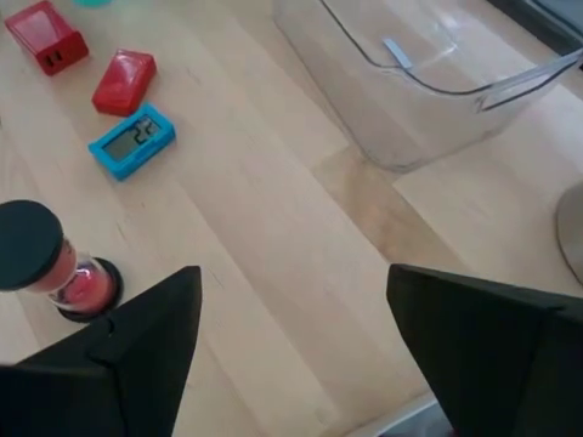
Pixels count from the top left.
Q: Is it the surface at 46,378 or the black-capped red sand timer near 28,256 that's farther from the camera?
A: The black-capped red sand timer near 28,256 is farther.
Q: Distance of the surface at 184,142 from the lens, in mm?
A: Its depth is about 329 mm.
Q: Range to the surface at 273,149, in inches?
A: Its depth is about 13.1 in.
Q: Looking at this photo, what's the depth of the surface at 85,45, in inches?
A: I'd say 13.8 in.
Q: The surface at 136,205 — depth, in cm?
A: Estimated at 30.2 cm.
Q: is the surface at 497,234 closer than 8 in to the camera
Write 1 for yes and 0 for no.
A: 0
